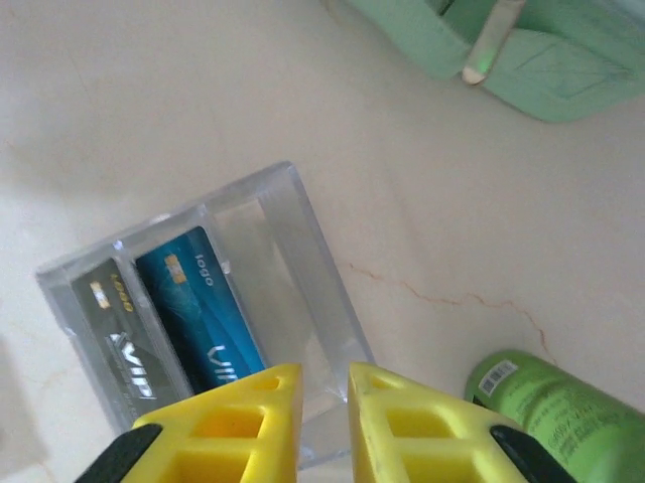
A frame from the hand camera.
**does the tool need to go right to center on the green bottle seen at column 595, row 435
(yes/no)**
yes

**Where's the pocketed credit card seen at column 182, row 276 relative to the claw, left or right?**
left

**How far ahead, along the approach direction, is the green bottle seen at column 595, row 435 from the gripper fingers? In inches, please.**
0.8 in

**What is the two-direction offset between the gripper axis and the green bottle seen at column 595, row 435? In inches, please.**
3.5 in to the right and 1.7 in down

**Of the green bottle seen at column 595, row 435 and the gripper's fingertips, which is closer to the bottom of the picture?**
the green bottle seen at column 595, row 435

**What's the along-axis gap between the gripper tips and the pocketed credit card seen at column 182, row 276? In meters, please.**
0.055 m

